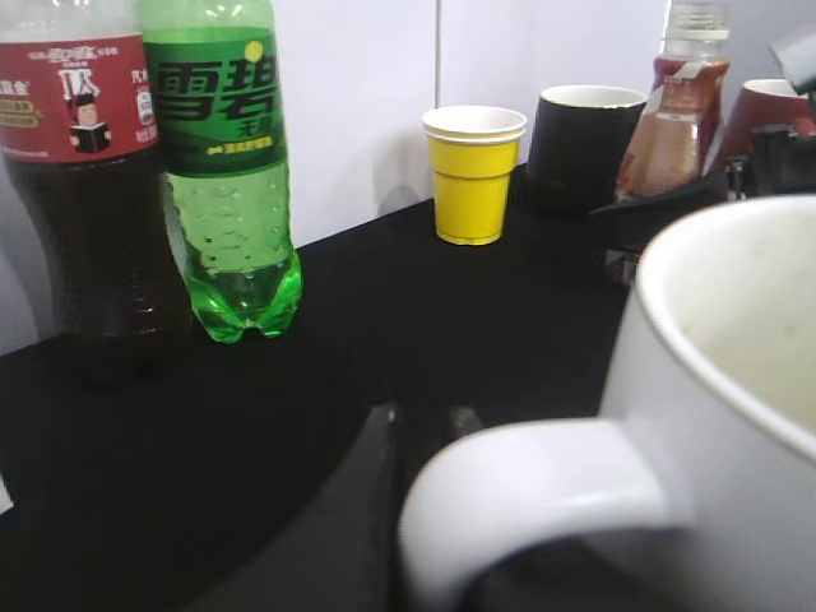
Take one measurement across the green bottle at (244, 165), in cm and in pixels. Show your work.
Physical span ≈ 5.6 cm
Endpoints: (165, 174), (287, 161)
Apparent span = sqrt((287 - 165)^2 + (174 - 161)^2) = 123 px
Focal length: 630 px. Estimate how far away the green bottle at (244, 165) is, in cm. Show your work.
Depth = focal length * physical span / apparent span = 630 * 5.6 / 123 = 28.7 cm
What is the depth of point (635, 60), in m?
0.716
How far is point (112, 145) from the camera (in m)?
0.254
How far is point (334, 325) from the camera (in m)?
0.345
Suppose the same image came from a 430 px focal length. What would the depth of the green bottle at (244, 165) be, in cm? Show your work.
Depth = focal length * physical span / apparent span = 430 * 5.6 / 123 = 19.6 cm
